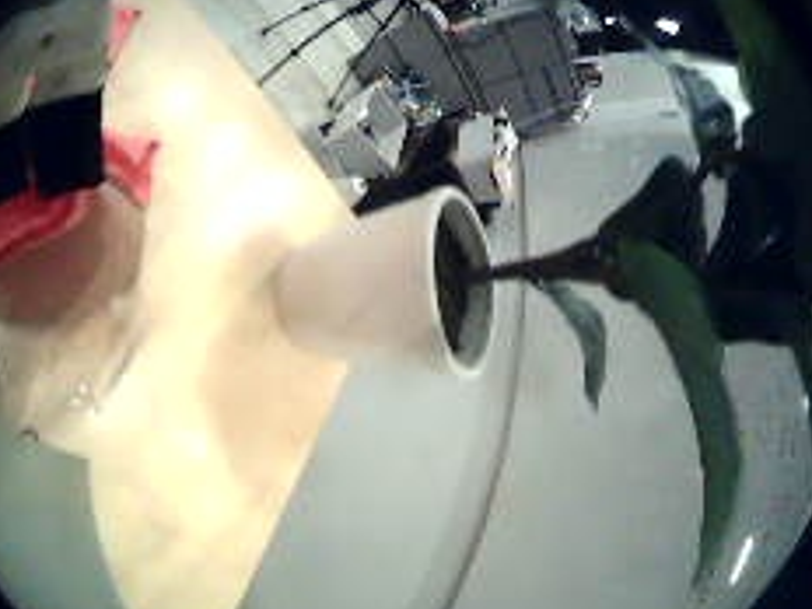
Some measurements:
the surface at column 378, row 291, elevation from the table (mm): 167
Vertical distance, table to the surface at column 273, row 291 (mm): 0
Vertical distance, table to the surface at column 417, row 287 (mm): 203
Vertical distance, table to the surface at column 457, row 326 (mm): 174
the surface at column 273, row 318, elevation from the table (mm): 0
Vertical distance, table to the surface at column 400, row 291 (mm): 188
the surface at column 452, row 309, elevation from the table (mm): 169
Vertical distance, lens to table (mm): 296
